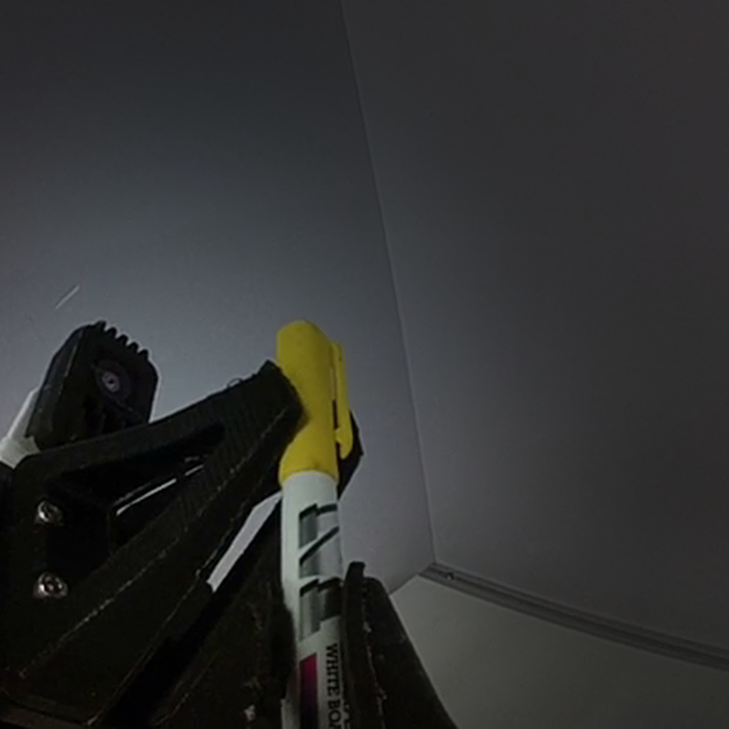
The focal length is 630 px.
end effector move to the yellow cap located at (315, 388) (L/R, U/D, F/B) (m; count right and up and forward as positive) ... 0.00, 0.01, 0.05
